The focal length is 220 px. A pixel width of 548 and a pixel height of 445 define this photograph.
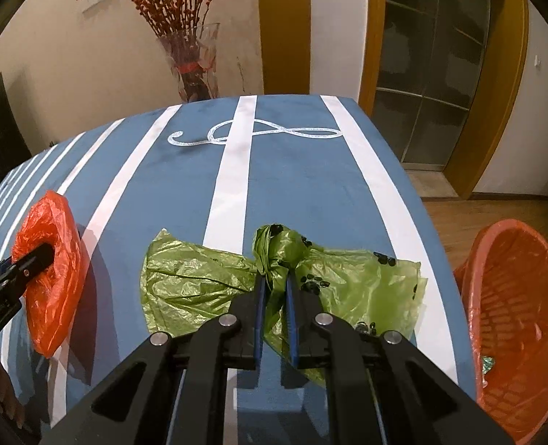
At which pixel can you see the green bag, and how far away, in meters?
(205, 279), 0.126 meters

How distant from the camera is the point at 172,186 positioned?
191mm

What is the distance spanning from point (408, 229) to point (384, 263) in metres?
0.05

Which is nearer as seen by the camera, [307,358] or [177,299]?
[307,358]

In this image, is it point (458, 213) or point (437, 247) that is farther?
point (458, 213)

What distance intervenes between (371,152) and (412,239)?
0.11 meters

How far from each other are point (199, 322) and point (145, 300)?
1.56 inches

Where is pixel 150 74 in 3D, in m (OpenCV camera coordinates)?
(-0.467, -0.554, 0.608)

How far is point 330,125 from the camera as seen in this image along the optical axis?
0.832 ft

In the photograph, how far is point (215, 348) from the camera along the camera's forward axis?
62 mm

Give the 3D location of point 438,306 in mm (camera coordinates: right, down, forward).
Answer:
(108, 56, 111)

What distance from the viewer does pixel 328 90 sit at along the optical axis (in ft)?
2.32

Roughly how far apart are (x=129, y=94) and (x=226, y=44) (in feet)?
1.44

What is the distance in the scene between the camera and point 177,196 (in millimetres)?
182

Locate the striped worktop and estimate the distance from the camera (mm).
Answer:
(190, 188), 188 mm

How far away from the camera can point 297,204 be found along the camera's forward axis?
0.17 m

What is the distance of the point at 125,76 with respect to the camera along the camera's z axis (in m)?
0.59

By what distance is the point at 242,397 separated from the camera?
0.291 feet

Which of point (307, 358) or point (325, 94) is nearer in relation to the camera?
point (307, 358)
